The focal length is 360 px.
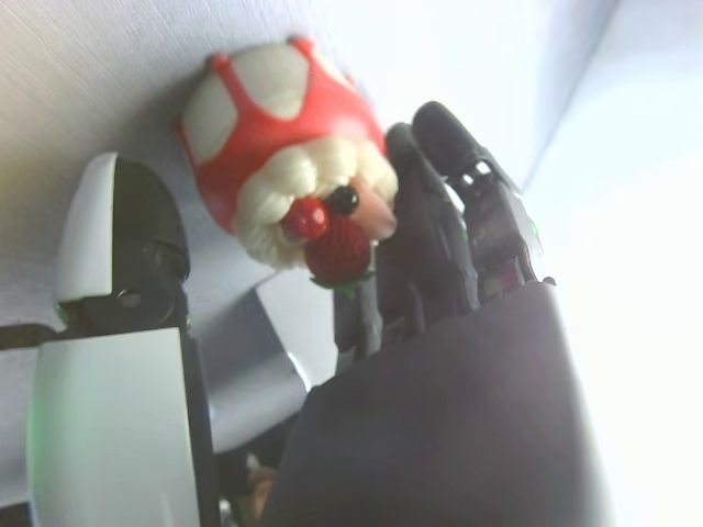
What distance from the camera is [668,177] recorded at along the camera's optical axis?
22.7 centimetres

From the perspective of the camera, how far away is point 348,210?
0.358 ft

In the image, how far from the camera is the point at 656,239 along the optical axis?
27.0 centimetres

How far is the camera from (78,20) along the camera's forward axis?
8.1 cm

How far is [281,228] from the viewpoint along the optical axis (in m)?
0.108

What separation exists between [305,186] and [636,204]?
26.5 centimetres

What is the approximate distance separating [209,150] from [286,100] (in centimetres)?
2.6

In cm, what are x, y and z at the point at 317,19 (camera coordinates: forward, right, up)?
(11.2, -1.8, 8.2)

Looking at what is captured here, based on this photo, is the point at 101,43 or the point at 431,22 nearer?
the point at 101,43

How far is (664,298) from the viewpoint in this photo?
11.92 inches

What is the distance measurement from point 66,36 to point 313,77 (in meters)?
0.060

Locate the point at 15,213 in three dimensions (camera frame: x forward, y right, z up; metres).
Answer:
(0.111, -0.113, 0.021)

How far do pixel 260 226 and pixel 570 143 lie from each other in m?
0.262

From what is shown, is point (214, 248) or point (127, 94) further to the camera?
point (214, 248)

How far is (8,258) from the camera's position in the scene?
12.2cm

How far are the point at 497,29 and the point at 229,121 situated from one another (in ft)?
0.417

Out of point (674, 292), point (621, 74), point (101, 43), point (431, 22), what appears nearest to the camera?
point (101, 43)

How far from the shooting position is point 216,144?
101 millimetres

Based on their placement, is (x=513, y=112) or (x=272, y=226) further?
(x=513, y=112)

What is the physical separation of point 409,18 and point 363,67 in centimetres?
2.3

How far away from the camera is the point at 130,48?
0.092m

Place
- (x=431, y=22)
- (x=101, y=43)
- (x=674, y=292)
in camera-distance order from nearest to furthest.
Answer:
(x=101, y=43) < (x=431, y=22) < (x=674, y=292)

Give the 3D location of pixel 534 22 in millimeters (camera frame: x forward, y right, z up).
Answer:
(165, 73, 119)
